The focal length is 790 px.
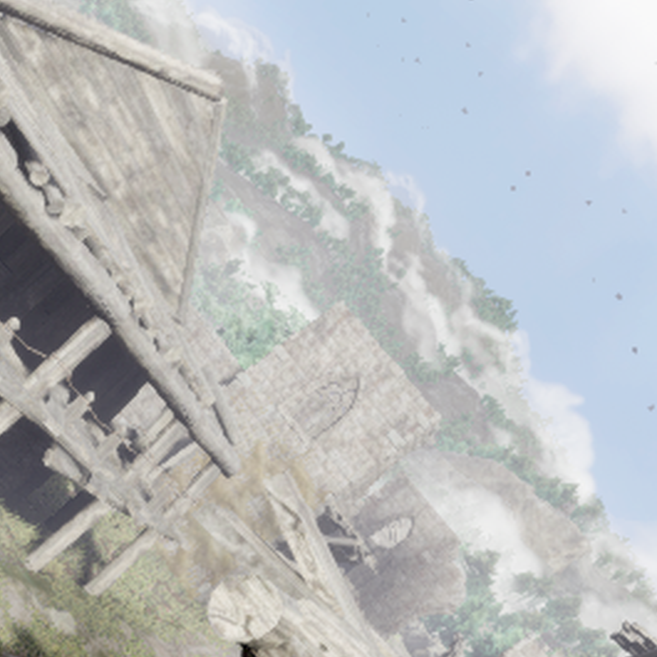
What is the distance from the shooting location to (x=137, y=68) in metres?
14.4

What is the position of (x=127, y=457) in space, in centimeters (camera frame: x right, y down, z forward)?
(-529, 340, 2015)

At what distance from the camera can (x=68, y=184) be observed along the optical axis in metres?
12.3

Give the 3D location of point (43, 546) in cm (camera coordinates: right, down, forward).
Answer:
(-623, 472, 1624)

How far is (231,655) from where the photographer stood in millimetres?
26028

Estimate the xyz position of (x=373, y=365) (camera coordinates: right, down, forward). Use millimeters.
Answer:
(1573, 1573, 30359)

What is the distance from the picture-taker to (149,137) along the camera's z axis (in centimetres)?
1538

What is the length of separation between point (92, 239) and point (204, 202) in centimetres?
443

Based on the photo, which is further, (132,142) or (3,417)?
(132,142)

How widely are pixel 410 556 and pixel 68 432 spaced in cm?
3960

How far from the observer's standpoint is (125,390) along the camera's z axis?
18412 millimetres

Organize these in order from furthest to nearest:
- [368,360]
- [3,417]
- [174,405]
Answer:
[368,360] > [174,405] > [3,417]

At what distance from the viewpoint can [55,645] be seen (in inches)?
528

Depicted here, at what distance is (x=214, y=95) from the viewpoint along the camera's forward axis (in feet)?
51.4

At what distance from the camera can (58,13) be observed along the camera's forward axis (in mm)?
12975

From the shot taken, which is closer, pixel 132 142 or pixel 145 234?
pixel 132 142

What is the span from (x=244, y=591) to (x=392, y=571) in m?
49.3

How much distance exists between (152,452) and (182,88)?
284 inches

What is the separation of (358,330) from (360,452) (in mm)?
4798

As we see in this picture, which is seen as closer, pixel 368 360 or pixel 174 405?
pixel 174 405

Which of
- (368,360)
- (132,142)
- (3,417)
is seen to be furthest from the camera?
(368,360)

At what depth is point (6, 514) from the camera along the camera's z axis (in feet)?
56.2

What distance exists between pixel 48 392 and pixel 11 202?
361cm
